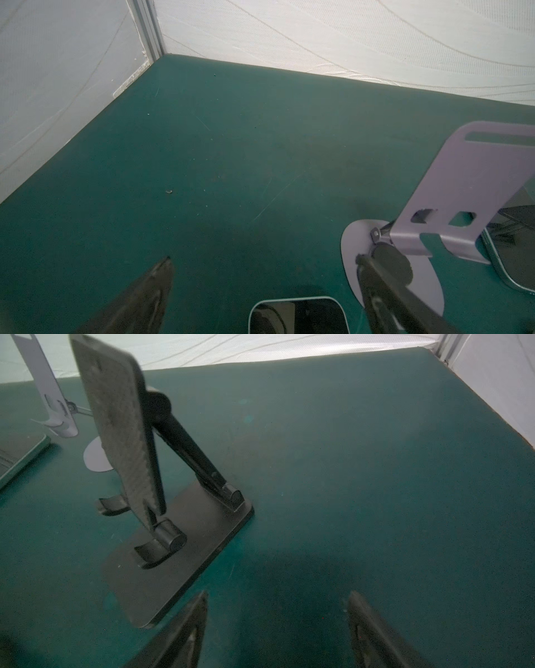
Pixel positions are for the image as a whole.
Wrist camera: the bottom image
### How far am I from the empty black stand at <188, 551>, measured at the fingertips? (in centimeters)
9.0 cm.

